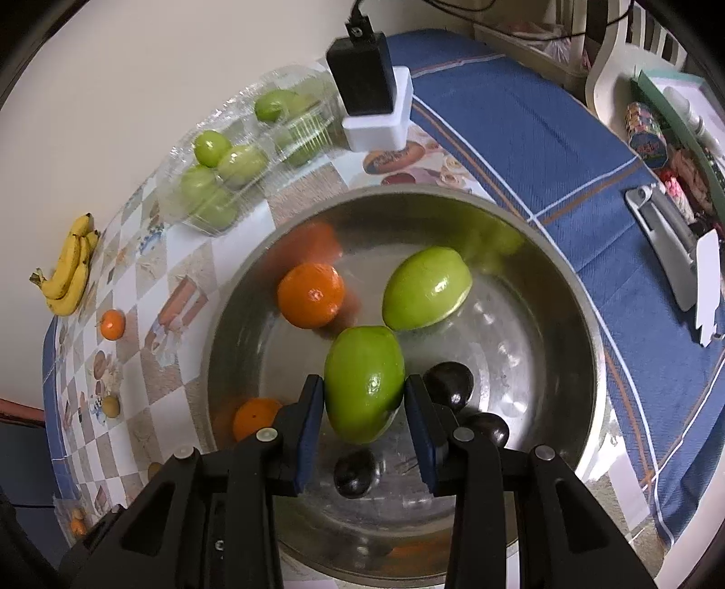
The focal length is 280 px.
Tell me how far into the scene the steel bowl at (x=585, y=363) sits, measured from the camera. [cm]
10.6 cm
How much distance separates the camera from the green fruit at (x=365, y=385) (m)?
0.103 m
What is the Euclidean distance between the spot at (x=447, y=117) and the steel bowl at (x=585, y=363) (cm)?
22.6 cm
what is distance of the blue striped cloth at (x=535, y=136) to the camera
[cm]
17.2 cm
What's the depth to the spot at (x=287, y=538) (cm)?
11.7 cm
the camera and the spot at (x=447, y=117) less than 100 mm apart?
no
